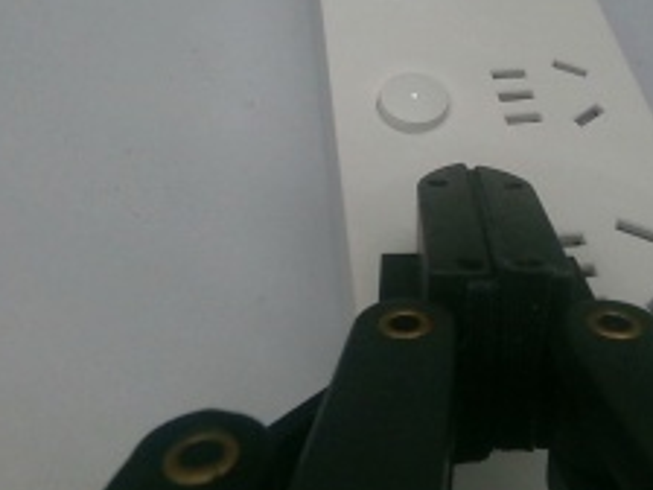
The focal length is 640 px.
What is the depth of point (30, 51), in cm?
17.5
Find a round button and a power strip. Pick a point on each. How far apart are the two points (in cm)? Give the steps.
Round button: at (415, 100), depth ≈ 13.1 cm
Power strip: at (479, 71), depth ≈ 14.0 cm
Gap across the image ≈ 1.6 cm
Depth gap = 14.0 - 13.1 = 0.9 cm
Total distance = sqrt(gap across the image^2 + depth gap^2) = sqrt(1.6^2 + 0.9^2) = 1.8 cm
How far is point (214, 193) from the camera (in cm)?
15.2
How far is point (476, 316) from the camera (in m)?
0.074
